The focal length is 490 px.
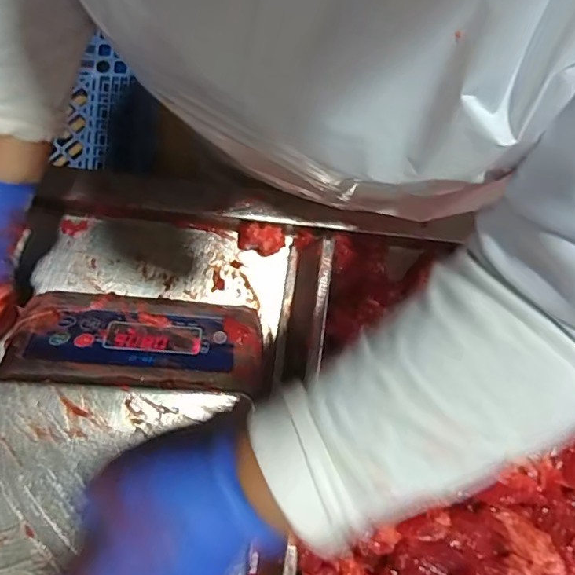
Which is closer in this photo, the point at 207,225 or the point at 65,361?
the point at 65,361

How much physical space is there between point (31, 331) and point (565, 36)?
17.66 inches

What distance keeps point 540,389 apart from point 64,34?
0.381 meters

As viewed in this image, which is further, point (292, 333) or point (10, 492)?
point (292, 333)

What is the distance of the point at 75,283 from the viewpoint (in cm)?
51.3

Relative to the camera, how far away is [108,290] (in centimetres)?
51.9

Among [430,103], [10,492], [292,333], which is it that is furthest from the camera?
[292,333]

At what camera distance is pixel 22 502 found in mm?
383

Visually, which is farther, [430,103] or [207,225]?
[207,225]

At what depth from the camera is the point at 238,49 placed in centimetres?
21.9

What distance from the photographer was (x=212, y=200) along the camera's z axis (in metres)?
0.510

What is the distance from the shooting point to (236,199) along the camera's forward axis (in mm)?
508

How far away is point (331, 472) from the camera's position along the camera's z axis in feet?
0.855

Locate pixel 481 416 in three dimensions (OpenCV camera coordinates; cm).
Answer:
(8.9, 5.8, 24.3)

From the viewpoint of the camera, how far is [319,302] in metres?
0.485

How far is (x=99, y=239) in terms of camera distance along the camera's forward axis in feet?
1.692

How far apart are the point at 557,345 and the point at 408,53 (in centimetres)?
14.4

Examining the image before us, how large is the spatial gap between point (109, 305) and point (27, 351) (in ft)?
0.269

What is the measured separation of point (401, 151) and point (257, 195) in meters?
0.291

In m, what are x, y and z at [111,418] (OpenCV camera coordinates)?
(-0.140, 0.101, 0.394)

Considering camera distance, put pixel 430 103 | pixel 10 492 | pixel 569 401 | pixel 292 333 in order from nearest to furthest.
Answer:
1. pixel 430 103
2. pixel 569 401
3. pixel 10 492
4. pixel 292 333

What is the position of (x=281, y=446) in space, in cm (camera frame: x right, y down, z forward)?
(-0.4, 8.2, 27.0)

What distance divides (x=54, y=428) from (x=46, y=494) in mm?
48
